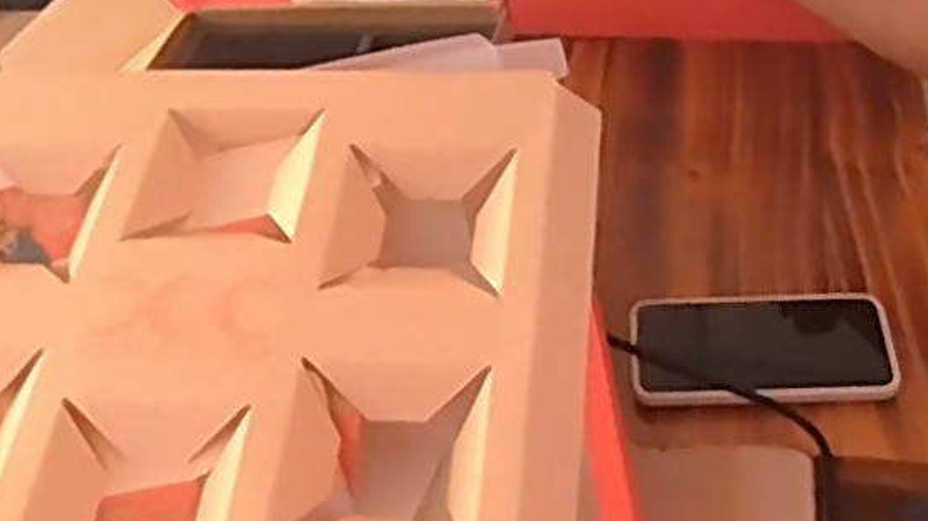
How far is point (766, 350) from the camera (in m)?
0.659
